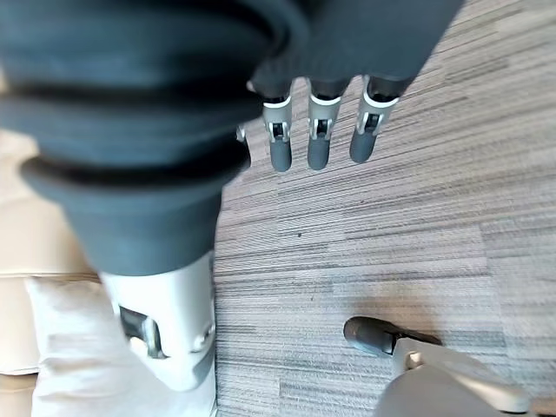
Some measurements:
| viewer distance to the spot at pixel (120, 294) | 0.084 m |
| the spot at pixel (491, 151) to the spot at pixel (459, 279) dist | 0.258 m |
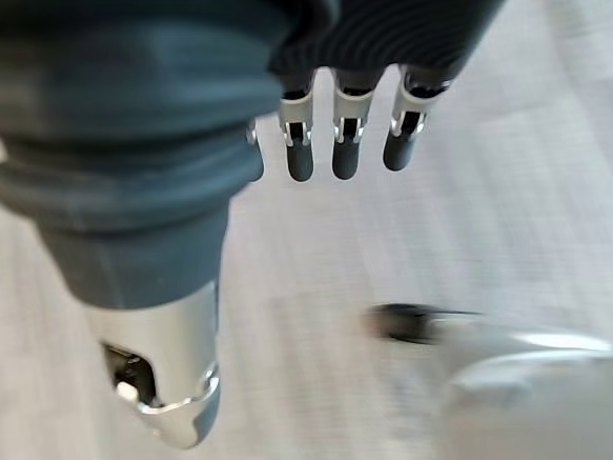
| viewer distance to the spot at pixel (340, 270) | 0.617 m |
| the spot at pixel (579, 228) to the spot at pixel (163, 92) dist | 0.654 m |
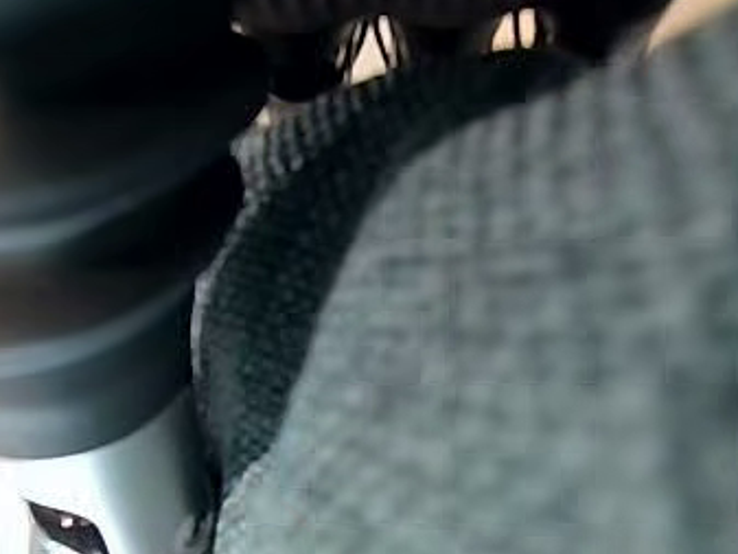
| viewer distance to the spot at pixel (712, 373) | 0.055 m |
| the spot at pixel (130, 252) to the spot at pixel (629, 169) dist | 0.045 m |
